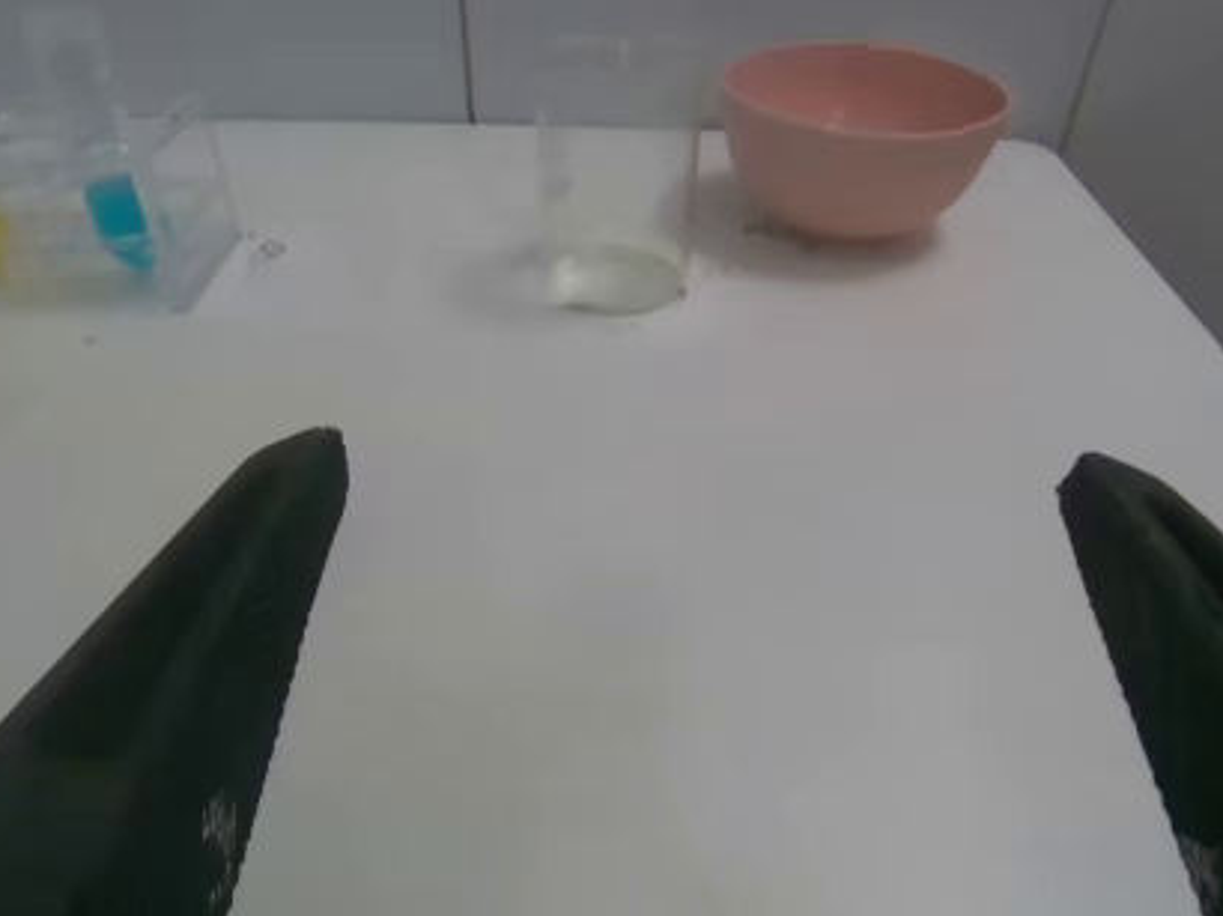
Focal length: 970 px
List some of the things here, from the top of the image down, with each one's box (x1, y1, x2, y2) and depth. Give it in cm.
- clear test tube: [21, 6, 158, 275], 39.2 cm
- clear glass beaker: [537, 36, 704, 313], 41.9 cm
- pink bowl: [722, 42, 1011, 239], 44.4 cm

